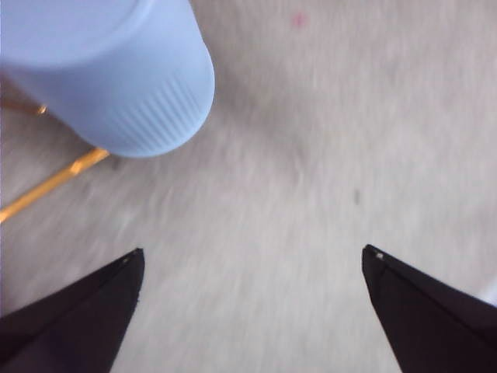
### Which way is the pale blue plastic cup near 121,69 from the hand, and how far along each of the hand's axes in cm? Use a full sentence.
The three-part move needed to put the fingertips on the pale blue plastic cup near 121,69 is 3.7 cm to the left, 6.8 cm up and 1.2 cm back.

